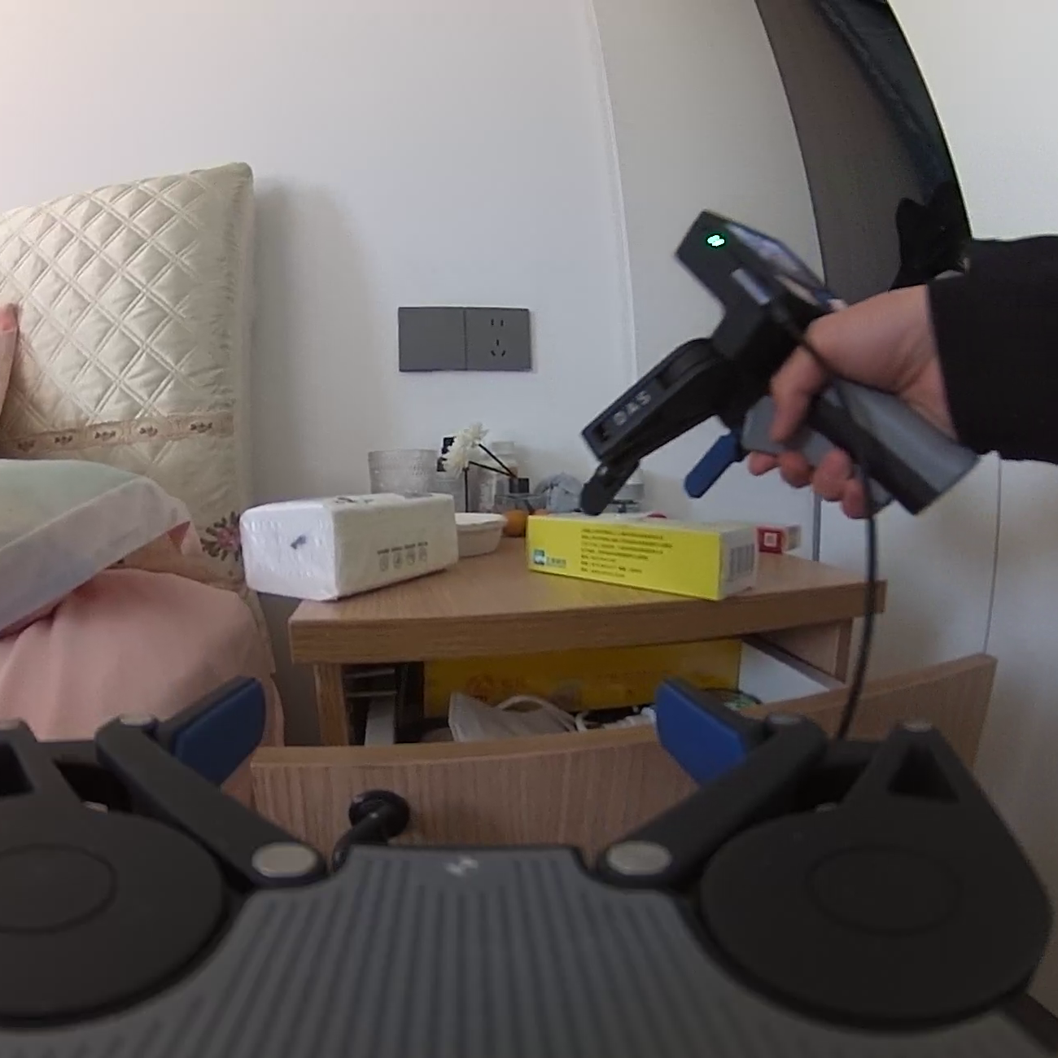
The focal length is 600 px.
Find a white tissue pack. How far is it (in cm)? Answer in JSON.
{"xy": [342, 545], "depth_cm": 34.6}
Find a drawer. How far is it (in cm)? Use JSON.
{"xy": [586, 788], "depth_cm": 21.8}
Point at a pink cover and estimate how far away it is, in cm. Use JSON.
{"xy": [134, 640], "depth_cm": 35.6}
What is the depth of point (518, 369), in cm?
75.4
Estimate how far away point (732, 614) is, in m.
0.337
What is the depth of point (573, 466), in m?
0.780
